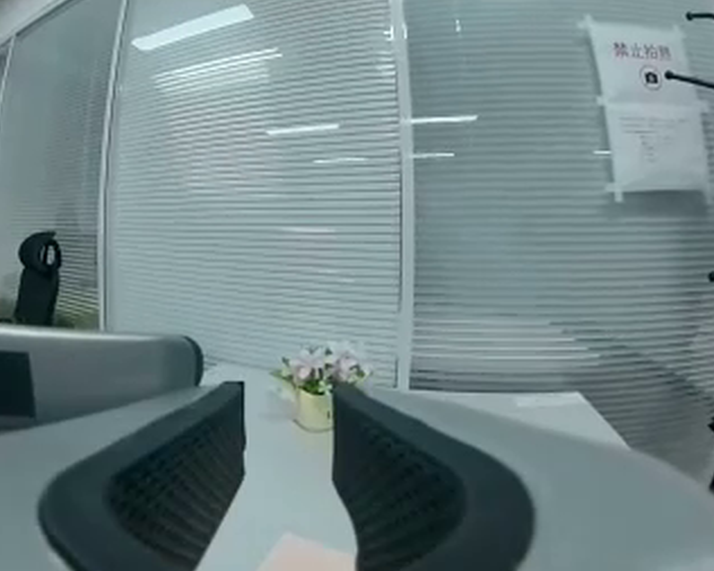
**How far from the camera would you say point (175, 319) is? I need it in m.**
1.010

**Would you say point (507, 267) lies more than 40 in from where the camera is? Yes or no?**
No

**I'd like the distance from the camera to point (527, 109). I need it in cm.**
76.3

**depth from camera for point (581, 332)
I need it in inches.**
32.6

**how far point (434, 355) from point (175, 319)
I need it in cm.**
79.0

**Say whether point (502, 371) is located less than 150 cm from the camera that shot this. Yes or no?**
Yes

